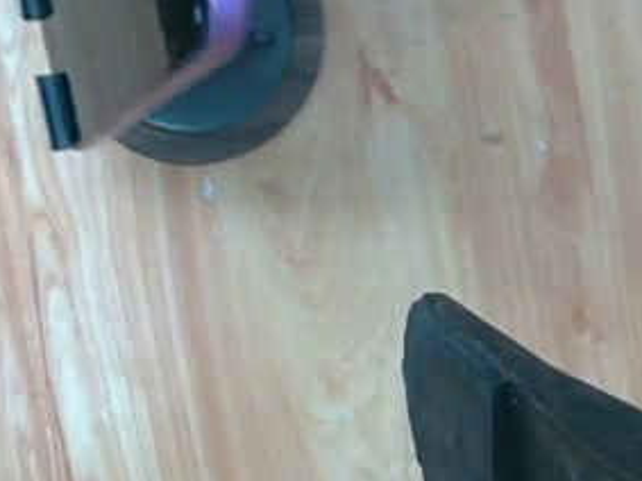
- Give the depth of the spot at x=296, y=470 relative to the camera. Reply in plain English.
- The camera is separated from the spot at x=296, y=470 by 36.1 centimeters.
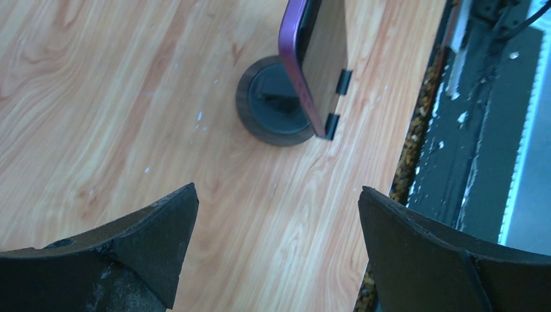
- Give the depth of the spot at x=411, y=233 relative to the camera. Reply in plain English.
- The camera is separated from the spot at x=411, y=233 by 9.1 centimeters.
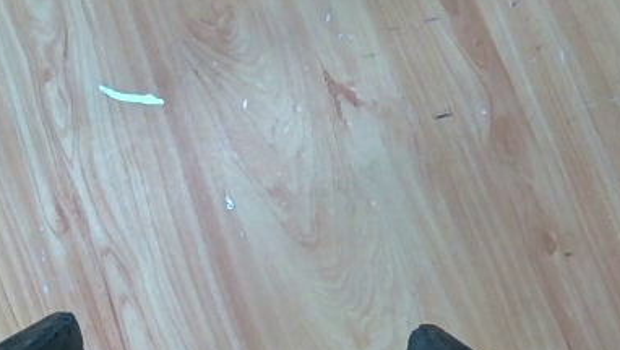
- Give the depth of the spot at x=119, y=311 relative to the camera. Reply in plain English.
- The camera is separated from the spot at x=119, y=311 by 31.6 centimeters.
